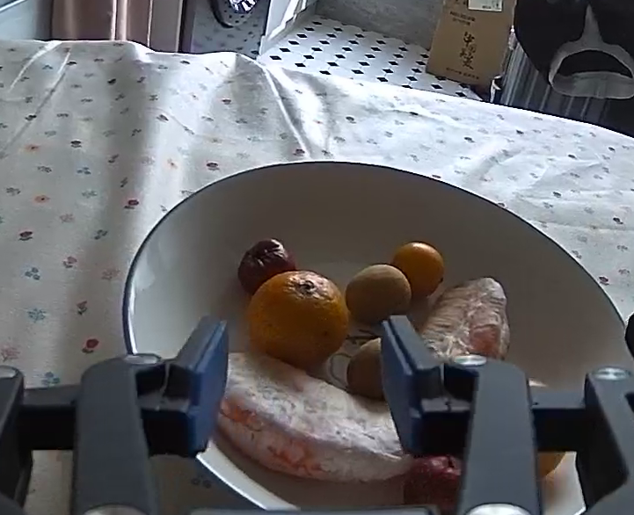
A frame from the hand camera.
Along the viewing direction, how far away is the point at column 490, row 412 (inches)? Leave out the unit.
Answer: 3.4
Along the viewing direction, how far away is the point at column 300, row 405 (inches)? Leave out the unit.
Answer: 8.6
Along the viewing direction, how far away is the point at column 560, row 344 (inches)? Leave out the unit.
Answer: 10.8
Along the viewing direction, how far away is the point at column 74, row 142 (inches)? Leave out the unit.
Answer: 14.1
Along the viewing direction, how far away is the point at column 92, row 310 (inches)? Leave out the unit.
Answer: 10.2
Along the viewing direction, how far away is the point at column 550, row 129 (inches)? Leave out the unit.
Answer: 19.8
